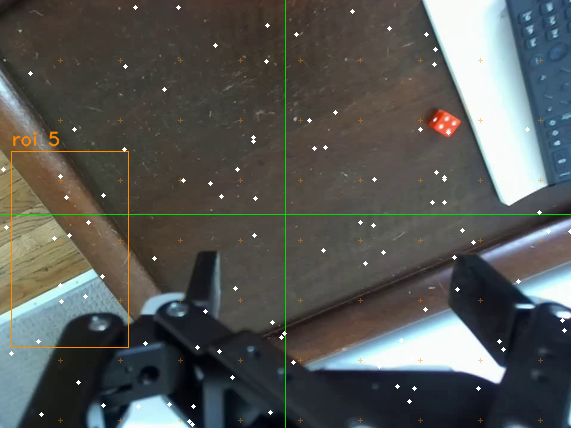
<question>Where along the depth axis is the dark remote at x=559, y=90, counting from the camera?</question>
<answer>The camera depth at the dark remote at x=559, y=90 is 33.9 cm.</answer>
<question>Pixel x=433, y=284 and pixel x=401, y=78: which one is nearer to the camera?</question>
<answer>Between pixel x=433, y=284 and pixel x=401, y=78, the one closer to the camera is pixel x=401, y=78.</answer>
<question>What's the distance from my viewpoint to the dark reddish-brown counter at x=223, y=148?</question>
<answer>Along the camera's viewing axis, the dark reddish-brown counter at x=223, y=148 is 37.2 cm out.</answer>
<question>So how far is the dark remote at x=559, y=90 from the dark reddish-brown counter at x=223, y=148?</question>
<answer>The actual distance between the dark remote at x=559, y=90 and the dark reddish-brown counter at x=223, y=148 is close to 25.9 cm.</answer>
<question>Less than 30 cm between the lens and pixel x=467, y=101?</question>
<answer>Nope</answer>
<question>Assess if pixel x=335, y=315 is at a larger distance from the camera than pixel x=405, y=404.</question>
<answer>Yep</answer>
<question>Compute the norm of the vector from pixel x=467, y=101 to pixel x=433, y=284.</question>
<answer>A straight line from pixel x=467, y=101 to pixel x=433, y=284 would be 16.8 cm long.</answer>
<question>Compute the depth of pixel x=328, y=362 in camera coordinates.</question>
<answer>Measured from the camera, pixel x=328, y=362 is 44.0 cm away.</answer>
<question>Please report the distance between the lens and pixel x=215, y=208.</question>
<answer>From the lens, pixel x=215, y=208 is about 39.4 cm away.</answer>
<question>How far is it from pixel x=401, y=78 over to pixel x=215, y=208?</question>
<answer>Measured point to point, pixel x=401, y=78 and pixel x=215, y=208 are 19.1 cm apart.</answer>
